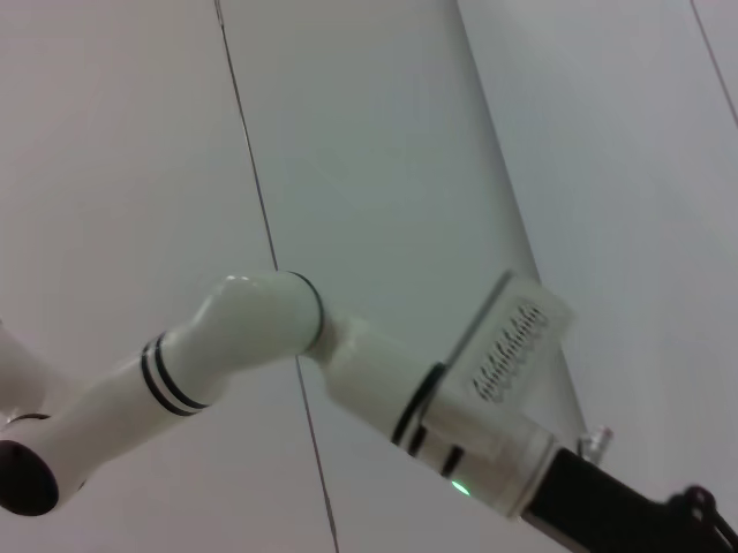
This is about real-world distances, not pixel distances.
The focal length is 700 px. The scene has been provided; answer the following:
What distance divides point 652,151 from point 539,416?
1.384ft

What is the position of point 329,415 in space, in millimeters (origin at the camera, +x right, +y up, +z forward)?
(-66, -189, 960)

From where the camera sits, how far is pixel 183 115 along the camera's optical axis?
39.30 inches

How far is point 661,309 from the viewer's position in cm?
81.3

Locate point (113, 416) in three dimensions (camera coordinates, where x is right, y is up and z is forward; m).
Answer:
(-0.186, -0.098, 0.497)

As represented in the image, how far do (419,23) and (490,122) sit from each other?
0.19 metres

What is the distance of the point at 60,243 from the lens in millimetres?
935

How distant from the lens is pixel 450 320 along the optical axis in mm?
1033

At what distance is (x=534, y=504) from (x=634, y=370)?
1.537 ft

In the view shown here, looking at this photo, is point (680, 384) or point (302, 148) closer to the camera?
point (680, 384)

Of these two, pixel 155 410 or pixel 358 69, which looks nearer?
pixel 155 410

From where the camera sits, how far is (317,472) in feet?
3.09

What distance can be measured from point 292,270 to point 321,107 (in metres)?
0.25

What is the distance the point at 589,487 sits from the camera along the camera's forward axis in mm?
459

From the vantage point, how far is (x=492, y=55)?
1101mm

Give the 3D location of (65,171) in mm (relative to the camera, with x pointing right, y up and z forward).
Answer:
(-421, 145, 953)

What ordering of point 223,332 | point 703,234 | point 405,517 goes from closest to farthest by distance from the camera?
point 223,332, point 703,234, point 405,517

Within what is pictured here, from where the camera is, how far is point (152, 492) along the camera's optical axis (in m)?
0.89

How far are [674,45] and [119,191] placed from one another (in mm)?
713

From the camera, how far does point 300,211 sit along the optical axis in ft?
3.33

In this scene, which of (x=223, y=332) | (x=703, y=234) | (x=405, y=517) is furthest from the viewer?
(x=405, y=517)

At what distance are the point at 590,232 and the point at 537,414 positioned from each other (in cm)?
28.4

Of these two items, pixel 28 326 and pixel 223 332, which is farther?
pixel 28 326
